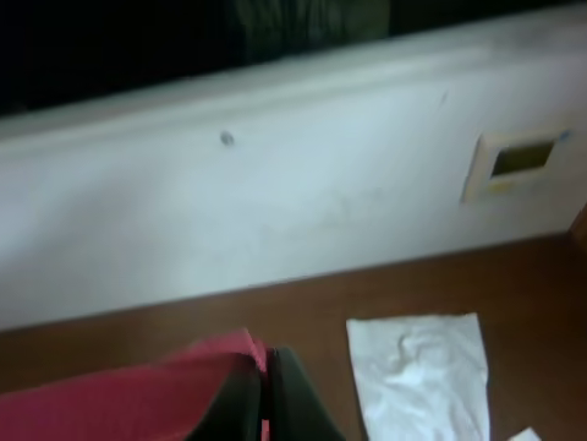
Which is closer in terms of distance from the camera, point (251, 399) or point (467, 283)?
point (251, 399)

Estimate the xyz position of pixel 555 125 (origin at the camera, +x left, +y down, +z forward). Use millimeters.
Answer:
(-366, -133, 580)

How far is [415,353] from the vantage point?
24.82 inches

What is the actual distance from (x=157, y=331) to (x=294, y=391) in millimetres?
700

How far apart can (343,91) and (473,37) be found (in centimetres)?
16.1

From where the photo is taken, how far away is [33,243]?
57.6 centimetres

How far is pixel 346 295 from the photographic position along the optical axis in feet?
2.358

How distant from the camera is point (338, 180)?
58.8 centimetres

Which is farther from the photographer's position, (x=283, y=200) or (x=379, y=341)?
(x=379, y=341)

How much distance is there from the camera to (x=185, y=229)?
2.007 feet

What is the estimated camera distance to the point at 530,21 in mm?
473

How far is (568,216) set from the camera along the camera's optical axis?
744 mm

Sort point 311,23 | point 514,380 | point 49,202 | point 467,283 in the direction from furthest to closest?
point 467,283, point 514,380, point 49,202, point 311,23

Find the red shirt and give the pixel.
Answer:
(97,404)

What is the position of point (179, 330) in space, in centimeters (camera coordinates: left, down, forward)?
(20.5, 19.6, 69.7)

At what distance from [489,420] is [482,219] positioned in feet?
1.049

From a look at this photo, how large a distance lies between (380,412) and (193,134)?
0.465 m

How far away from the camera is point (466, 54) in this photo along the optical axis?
0.475 m
